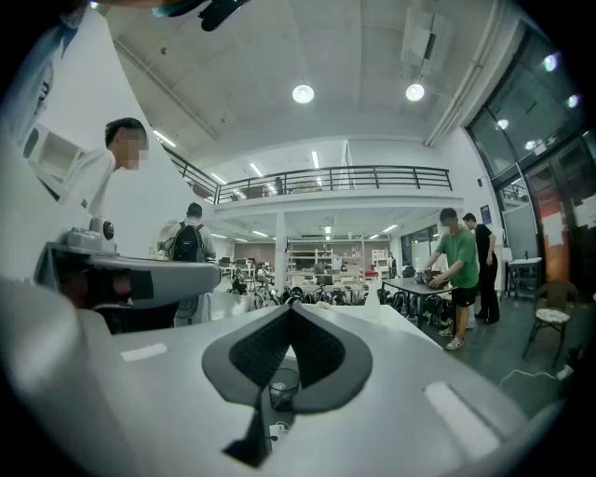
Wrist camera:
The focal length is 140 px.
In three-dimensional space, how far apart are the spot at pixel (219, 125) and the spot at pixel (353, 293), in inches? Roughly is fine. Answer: Approximately 267 inches.
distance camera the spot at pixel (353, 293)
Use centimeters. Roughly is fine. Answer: The spot at pixel (353, 293) sits about 270 centimeters away.
